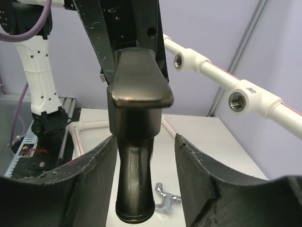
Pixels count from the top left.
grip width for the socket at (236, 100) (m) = 0.03
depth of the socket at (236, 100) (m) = 0.26
